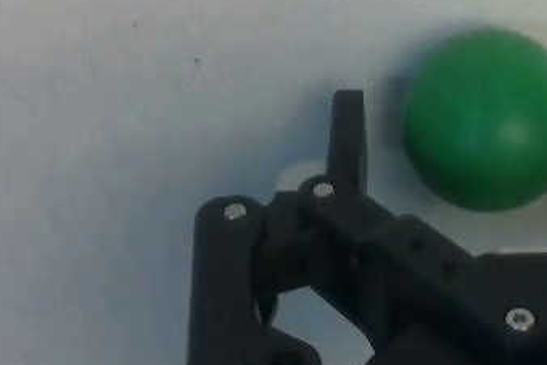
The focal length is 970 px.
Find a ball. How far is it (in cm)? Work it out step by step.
Pixel: (493, 119)
Edge pixels: (491, 28), (491, 211)
Size in pixels = 211 - 28 = 183 px
Actual size ~ 4.3 cm
Distance from the camera = focal length * actual size / size in pixels = 970 * 4.3 / 183 = 22.8 cm
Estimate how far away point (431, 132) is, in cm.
22.5
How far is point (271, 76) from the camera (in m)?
0.251
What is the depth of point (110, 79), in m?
0.249
